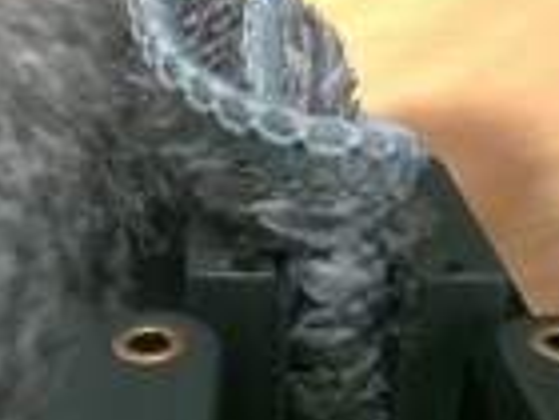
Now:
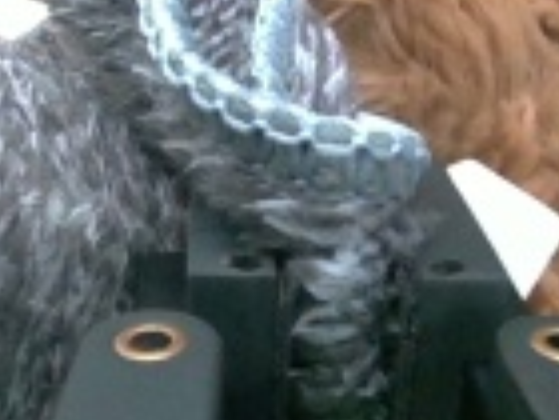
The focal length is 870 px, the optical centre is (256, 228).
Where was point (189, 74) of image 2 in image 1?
moved
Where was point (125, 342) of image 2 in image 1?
on the gripper
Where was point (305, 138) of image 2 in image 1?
moved
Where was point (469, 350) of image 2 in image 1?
on the gripper
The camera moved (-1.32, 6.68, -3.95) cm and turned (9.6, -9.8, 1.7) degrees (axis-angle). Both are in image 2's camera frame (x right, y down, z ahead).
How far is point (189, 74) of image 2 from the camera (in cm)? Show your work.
Match in image 1: it moved, so can't triangulate
Depth ~ 9.0 cm
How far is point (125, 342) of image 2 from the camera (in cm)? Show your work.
Match in image 1: it moves with the camera, so can't triangulate
Depth ~ 7.8 cm
